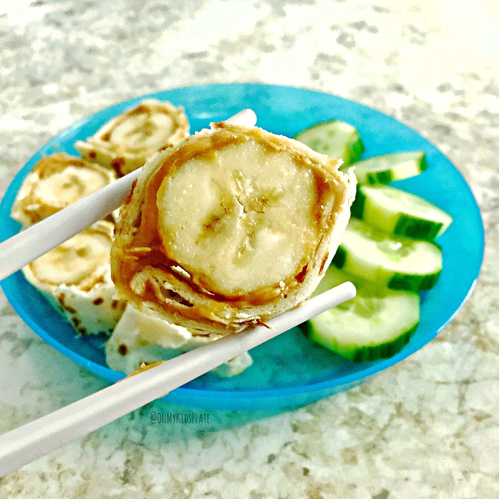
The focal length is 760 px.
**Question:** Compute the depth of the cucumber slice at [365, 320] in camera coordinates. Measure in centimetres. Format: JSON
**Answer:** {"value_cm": 28}

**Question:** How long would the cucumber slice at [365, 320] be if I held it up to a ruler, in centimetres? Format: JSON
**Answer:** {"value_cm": 4}

